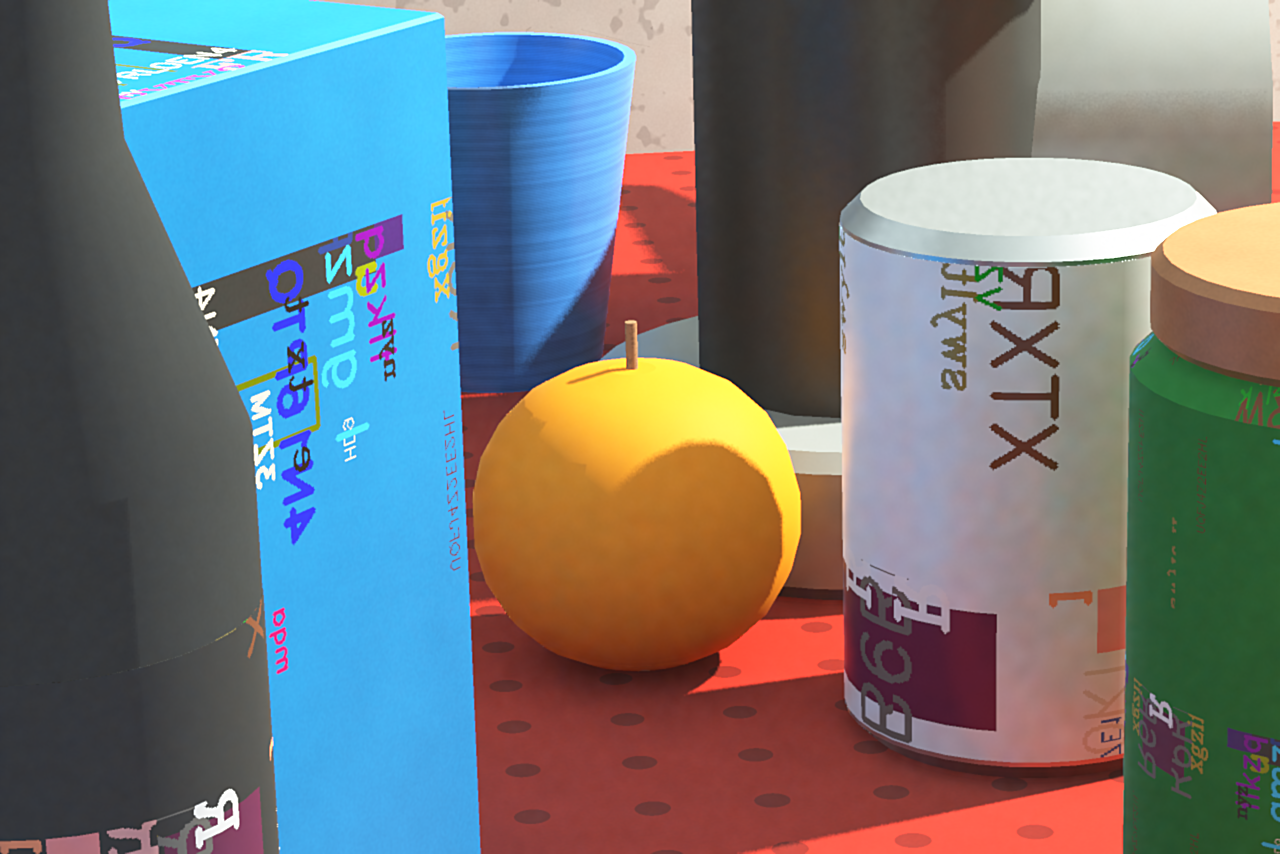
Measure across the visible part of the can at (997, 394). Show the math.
Actual size ≈ 12.6 cm
Edges: (935, 766), (1038, 158)
Size in the image = √((1038 − 935)² + (766 − 158)²) = 617 px
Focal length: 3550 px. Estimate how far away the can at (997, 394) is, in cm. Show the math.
Depth = focal length × actual size ÷ size in the image = 3550 × 12.6 ÷ 617 = 72.5 cm
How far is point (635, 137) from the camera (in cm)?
124.0
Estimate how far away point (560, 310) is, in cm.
96.1
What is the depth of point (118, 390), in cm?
44.3
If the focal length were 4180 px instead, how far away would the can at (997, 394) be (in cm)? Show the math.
Depth = focal length × actual size ÷ size in the image = 4180 × 12.6 ÷ 617 = 85.4 cm
